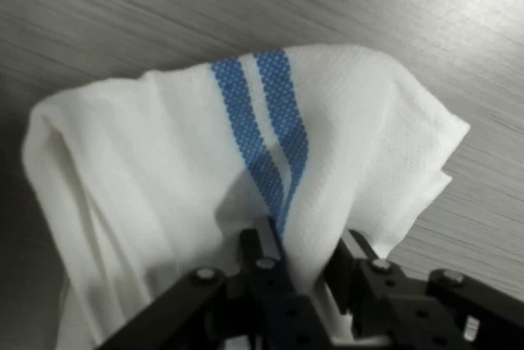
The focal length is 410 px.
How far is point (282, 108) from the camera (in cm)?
14.3
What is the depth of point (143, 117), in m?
0.141
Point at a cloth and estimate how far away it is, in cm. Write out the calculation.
Position in the image: (300, 134)
Opposite edges: (52, 231), (443, 172)
Size in the image = √((443 − 52)² + (231 − 172)²) = 395 px
Actual size ≈ 15.2 cm
Distance = focal length × actual size ÷ size in the image = 410 × 15.2 ÷ 395 = 15.8 cm
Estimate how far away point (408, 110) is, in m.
0.148
